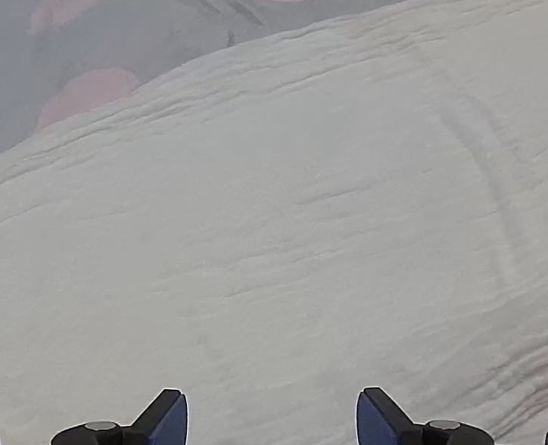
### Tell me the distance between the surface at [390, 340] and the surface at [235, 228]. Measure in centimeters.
~9.0 centimeters

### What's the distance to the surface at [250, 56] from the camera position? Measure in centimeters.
~32.4 centimeters

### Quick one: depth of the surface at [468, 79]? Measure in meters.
~0.301 meters

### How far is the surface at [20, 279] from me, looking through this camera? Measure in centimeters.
~25.6 centimeters

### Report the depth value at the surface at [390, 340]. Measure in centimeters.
~21.4 centimeters

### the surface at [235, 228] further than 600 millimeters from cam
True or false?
False

